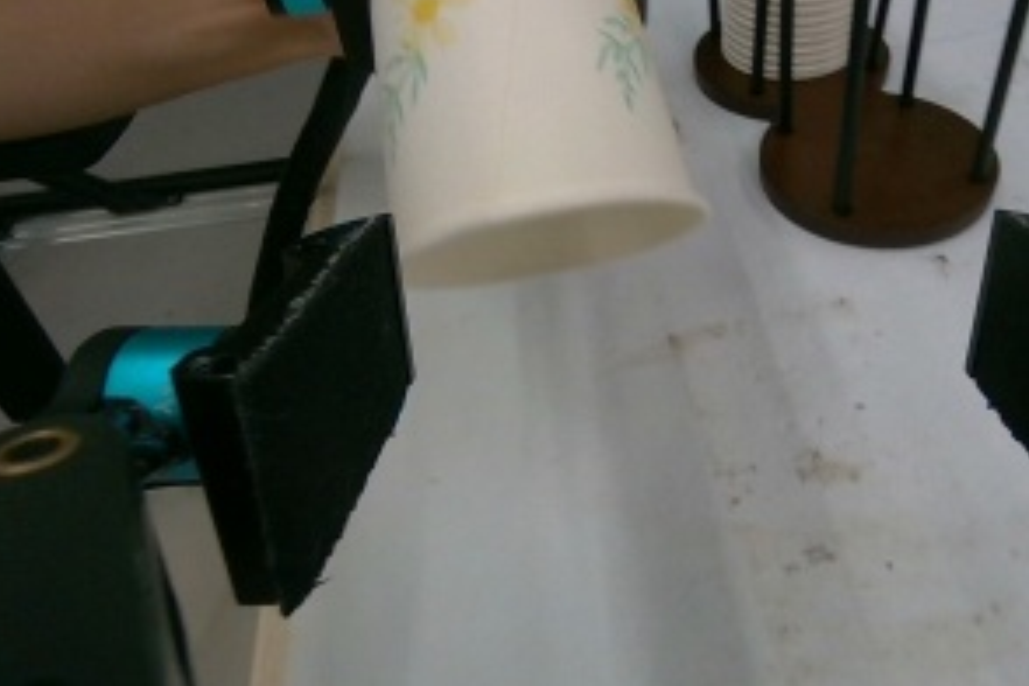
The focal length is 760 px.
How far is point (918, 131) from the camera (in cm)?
36.1
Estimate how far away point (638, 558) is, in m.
0.24
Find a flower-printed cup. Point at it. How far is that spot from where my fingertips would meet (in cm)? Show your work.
Where the fingertips would meet: pixel (689, 344), depth ≈ 11.2 cm
Flower-printed cup: pixel (523, 75), depth ≈ 13.6 cm
Ahead = object depth − fingertip depth = 13.6 − 11.2 = 2.4 cm
Right of the fingertips ≈ -2.8 cm
Down from the fingertips ≈ -4.7 cm
Distance = √(ahead² + right² + down²) = √(2.4² + (-2.8)² + (-4.7)²) = 6.0 cm
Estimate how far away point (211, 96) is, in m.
1.90
